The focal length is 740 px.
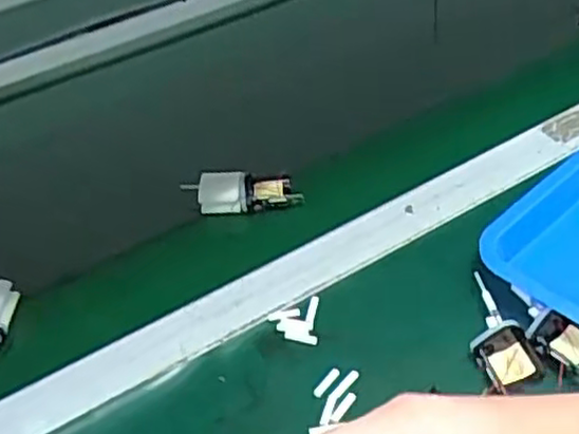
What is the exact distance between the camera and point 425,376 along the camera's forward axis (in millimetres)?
484

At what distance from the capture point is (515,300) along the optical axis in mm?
504

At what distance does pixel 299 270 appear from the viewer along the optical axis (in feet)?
1.88

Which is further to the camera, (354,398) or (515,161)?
(515,161)

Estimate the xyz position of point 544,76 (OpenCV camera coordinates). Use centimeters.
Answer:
(28.7, -15.9, 82.7)

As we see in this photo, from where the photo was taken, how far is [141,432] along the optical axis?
18.62 inches

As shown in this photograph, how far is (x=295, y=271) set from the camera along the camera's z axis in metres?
0.57

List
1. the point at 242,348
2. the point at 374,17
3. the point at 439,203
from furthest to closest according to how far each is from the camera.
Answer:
the point at 374,17 → the point at 439,203 → the point at 242,348

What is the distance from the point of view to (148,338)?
1.789 feet

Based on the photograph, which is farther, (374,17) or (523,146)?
(374,17)

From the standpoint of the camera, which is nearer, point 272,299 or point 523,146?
point 272,299

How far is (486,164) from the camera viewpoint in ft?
2.06

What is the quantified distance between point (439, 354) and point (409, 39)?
0.87 m

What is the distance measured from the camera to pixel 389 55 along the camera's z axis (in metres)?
1.27

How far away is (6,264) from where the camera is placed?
52.22 inches

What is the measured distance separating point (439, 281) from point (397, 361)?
3.35 inches

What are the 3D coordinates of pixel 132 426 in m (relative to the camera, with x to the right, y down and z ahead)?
(-0.099, 0.133, 0.477)

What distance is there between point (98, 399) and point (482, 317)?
0.873 feet

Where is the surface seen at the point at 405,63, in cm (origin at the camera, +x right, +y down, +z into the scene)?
(20.6, -27.0, 133.2)

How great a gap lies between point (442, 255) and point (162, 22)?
51.5cm

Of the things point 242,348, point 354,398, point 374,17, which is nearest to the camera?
point 354,398

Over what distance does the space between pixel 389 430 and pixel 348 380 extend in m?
0.25
